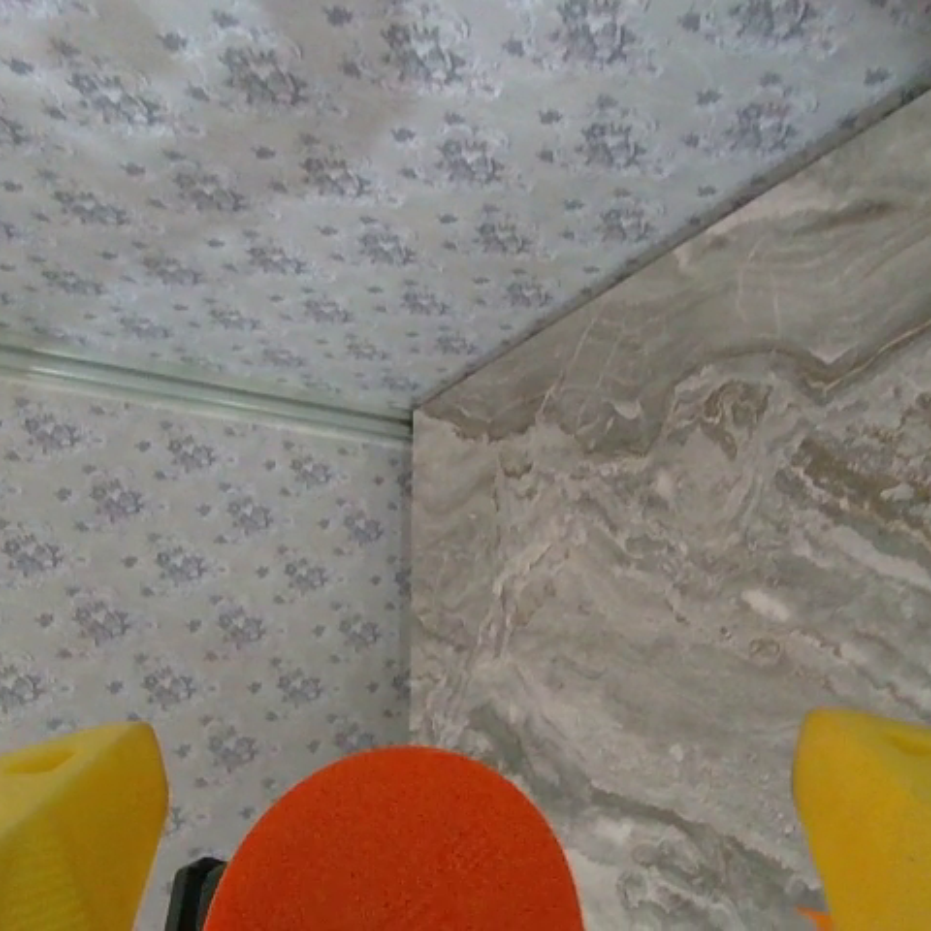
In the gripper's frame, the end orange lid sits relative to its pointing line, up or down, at 0.017 metres down.
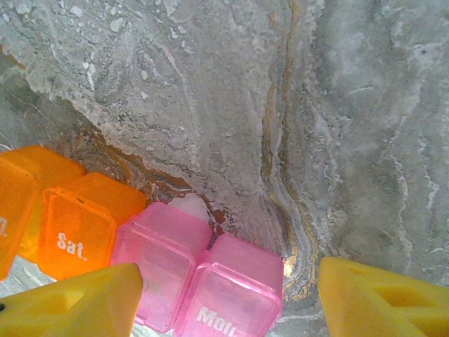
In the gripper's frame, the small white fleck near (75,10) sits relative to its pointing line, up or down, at 0.081 metres up.
